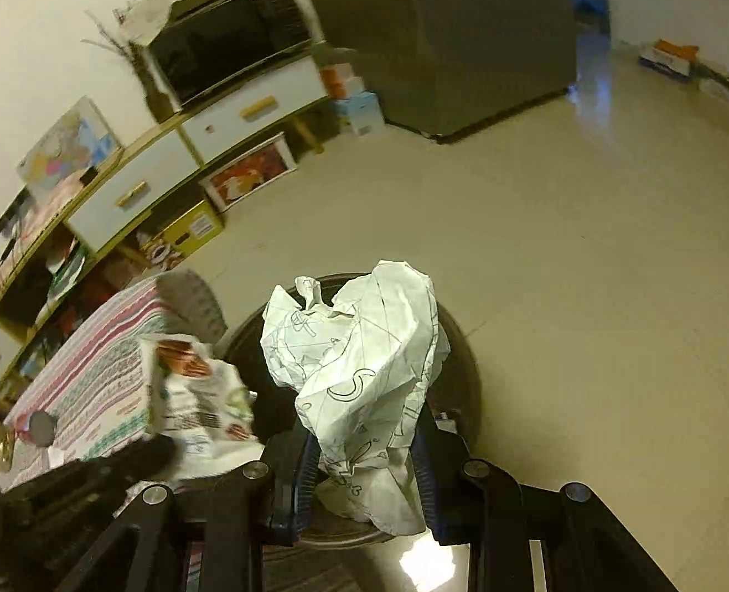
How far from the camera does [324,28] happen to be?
37.27 inches

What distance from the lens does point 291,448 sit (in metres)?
0.08

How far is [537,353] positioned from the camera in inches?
20.36

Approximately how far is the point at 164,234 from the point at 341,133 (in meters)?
0.75

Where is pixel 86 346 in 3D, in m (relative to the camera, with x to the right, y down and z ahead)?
(-0.417, 0.066, 0.382)

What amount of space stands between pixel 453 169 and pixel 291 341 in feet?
2.97

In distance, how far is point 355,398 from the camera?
0.09 metres

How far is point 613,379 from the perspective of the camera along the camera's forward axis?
1.455ft

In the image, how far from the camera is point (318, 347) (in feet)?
0.37

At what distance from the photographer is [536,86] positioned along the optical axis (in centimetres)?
97.5

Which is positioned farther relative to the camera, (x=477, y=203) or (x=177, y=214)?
(x=177, y=214)

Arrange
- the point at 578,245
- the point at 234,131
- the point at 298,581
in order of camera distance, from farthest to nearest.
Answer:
the point at 234,131 > the point at 578,245 > the point at 298,581

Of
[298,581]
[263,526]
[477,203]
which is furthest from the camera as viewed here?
[477,203]

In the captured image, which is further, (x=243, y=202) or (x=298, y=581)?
(x=243, y=202)

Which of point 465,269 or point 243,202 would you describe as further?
point 243,202

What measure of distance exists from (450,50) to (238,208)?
0.85m

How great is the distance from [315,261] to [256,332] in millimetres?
479

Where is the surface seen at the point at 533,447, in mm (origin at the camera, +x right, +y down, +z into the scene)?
(254, 223, 427)

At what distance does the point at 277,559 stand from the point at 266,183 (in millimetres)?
1143

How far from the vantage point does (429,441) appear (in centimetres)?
8.6

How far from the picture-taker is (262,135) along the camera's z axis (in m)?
1.02

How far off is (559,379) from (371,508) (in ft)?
1.65

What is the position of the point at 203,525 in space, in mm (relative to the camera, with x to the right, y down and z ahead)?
(-37, 51, 57)
